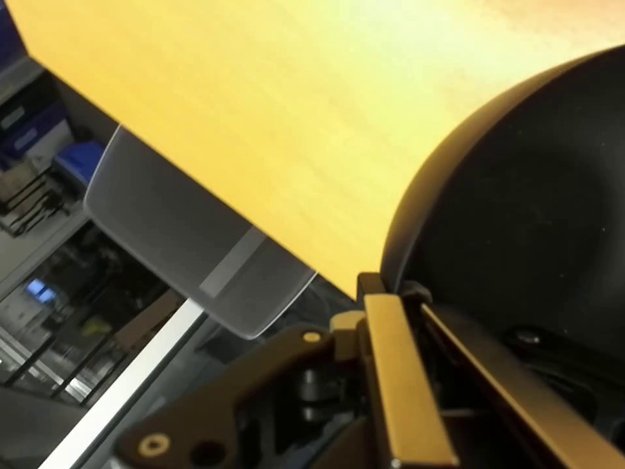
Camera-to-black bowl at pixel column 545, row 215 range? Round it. 21 centimeters
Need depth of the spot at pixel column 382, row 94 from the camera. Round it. 47 centimeters
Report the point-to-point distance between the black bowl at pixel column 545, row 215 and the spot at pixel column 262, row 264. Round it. 88 centimeters
